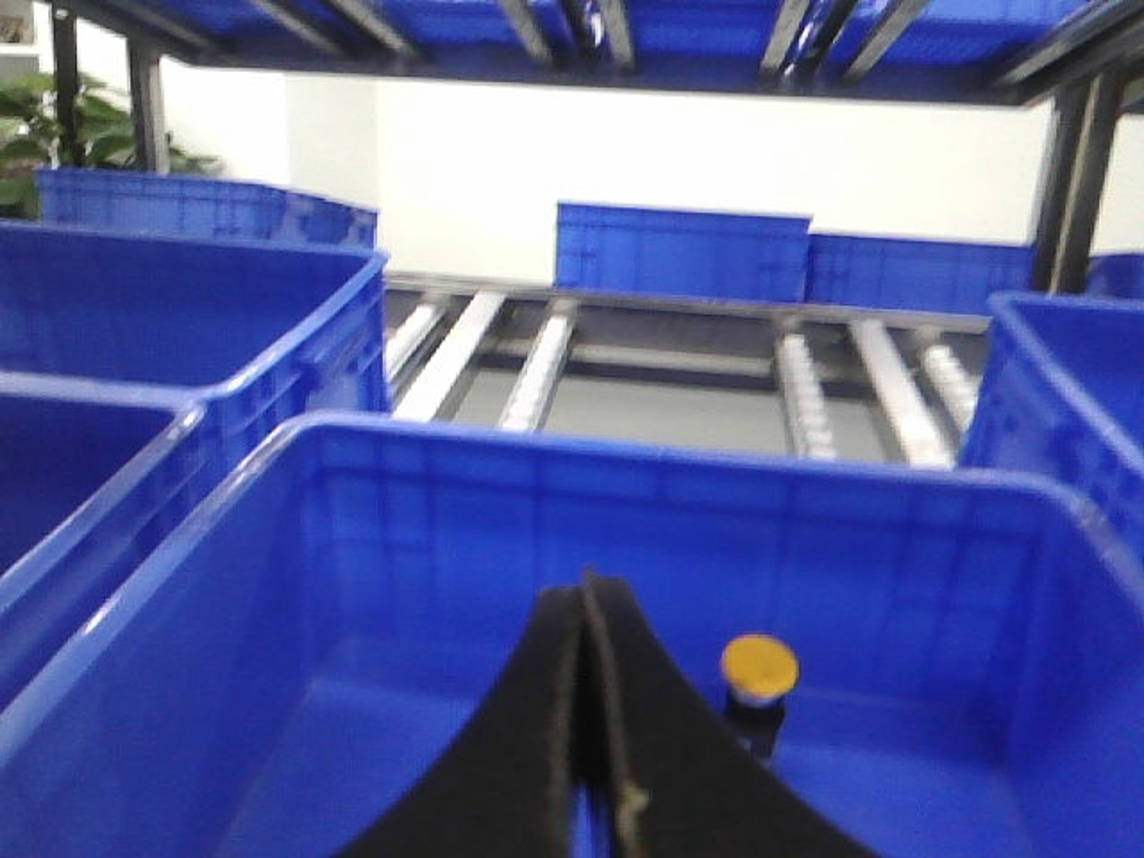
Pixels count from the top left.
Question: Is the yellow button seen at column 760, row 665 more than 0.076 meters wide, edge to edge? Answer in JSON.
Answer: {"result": false}

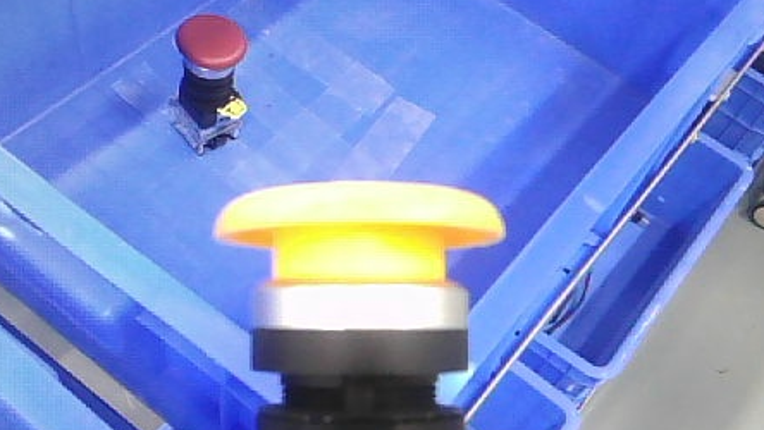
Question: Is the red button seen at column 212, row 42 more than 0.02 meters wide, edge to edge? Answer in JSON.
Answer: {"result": true}

